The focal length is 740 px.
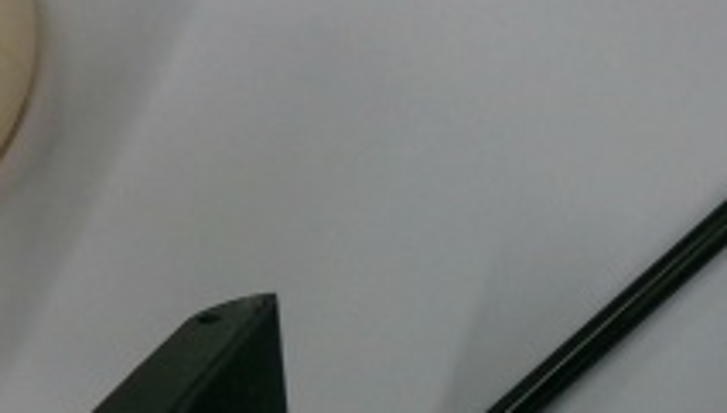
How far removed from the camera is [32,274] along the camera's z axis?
181 mm

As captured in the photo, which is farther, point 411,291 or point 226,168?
point 226,168

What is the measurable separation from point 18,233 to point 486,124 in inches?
4.38

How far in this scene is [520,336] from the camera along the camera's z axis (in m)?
0.15

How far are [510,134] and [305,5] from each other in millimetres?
63

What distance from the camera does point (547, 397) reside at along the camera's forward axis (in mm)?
142

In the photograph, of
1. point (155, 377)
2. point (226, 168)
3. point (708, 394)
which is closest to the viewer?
point (155, 377)

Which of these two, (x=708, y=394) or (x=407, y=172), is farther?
(x=407, y=172)

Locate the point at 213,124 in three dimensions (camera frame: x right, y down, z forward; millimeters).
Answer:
(-35, -19, 187)

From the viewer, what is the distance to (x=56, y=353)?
17.2 cm

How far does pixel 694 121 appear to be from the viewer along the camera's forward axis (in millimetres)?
161

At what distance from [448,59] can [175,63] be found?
0.07 m

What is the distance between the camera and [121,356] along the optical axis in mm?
168

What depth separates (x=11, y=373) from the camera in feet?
0.56

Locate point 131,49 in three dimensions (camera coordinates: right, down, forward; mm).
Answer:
(-56, -38, 200)

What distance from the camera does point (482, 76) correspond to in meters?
0.18

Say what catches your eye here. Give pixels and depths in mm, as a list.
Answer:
- brush (561,377): 142 mm
